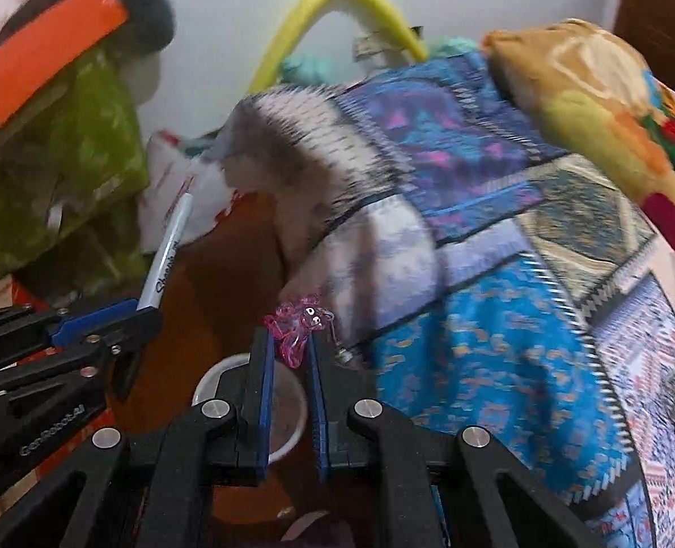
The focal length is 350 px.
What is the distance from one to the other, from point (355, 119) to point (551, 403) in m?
0.366

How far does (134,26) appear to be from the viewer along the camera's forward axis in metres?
0.529

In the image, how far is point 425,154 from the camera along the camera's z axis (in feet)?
1.129

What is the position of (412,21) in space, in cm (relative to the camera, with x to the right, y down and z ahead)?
(32.8, -95.0, 106.1)

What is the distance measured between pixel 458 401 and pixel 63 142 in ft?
2.108

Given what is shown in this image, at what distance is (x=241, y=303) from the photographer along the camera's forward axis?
0.816m

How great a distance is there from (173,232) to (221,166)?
42.3 centimetres

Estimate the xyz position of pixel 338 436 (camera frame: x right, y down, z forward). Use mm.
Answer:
(1, 38, 76)

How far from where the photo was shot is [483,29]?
4.047 feet

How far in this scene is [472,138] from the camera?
38.6 cm

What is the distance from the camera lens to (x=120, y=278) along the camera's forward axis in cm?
79.3

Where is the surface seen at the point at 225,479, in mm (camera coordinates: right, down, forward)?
(-23, 47, 66)

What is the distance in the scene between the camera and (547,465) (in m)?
0.247

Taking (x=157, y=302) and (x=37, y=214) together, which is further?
(x=37, y=214)

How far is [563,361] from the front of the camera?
26.6 centimetres

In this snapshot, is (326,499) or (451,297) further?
(326,499)

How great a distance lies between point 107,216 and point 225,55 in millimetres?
587

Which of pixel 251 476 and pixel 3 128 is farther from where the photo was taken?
pixel 3 128

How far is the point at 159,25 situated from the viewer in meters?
0.575

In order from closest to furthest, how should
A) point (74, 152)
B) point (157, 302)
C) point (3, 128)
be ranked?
point (157, 302) → point (3, 128) → point (74, 152)

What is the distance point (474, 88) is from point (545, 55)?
210mm

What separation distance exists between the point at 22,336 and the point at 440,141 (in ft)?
1.366

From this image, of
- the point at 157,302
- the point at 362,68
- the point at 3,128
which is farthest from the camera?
the point at 362,68
